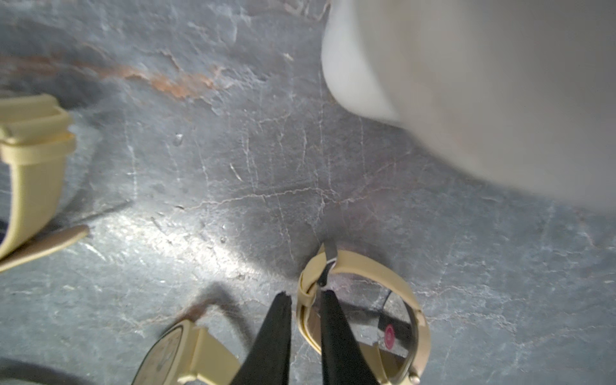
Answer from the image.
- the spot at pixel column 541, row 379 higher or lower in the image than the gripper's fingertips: lower
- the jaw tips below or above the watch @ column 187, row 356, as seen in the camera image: above
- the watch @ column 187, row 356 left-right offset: 4.9 centimeters to the left
